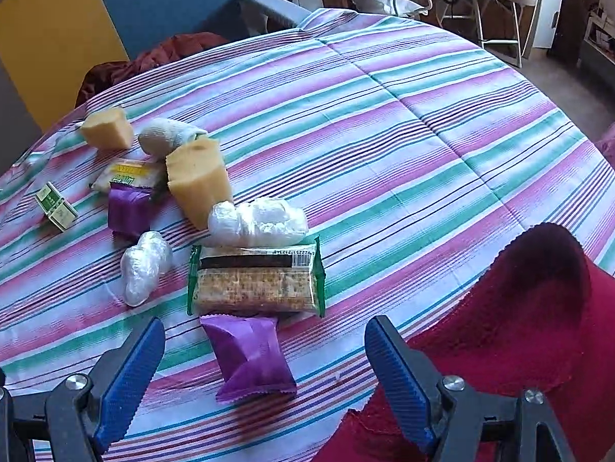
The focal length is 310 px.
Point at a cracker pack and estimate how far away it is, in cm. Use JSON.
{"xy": [256, 280], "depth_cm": 22.0}
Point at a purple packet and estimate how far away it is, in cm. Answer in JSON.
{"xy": [251, 357], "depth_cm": 18.0}
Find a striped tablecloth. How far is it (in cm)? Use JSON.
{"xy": [448, 140], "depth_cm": 28.6}
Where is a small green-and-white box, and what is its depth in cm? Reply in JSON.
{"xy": [55, 207], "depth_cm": 31.1}
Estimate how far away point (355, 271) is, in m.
0.233
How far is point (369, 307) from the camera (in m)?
0.214
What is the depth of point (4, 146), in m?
0.776
